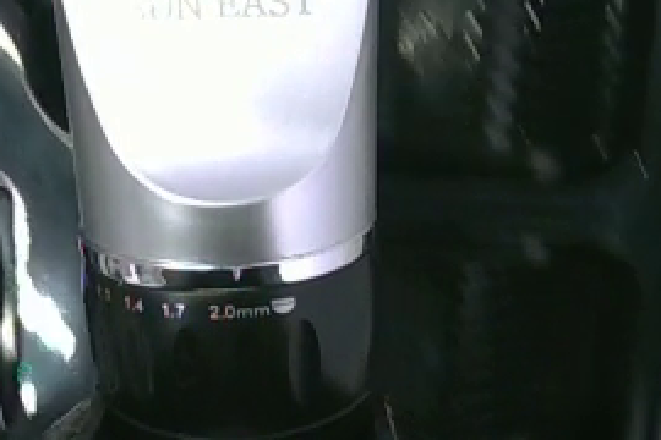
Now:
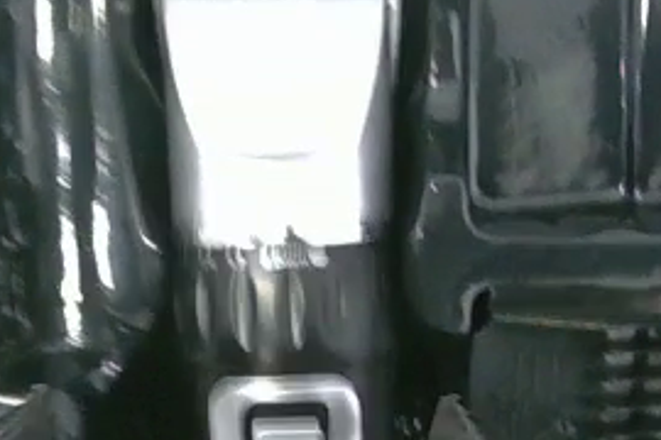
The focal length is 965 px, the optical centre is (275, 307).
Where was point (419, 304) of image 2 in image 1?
out of view
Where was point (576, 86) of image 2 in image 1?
out of view
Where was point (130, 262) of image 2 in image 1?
out of view
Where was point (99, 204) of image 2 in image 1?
out of view
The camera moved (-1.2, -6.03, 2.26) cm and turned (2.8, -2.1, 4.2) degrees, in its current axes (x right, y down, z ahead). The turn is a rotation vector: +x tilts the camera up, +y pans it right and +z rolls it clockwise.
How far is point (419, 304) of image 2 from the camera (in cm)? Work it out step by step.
Match in image 1: out of view, so can't triangulate
Depth ~ 15.7 cm
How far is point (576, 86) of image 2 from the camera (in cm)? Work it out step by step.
Match in image 1: out of view, so can't triangulate
Depth ~ 15.3 cm
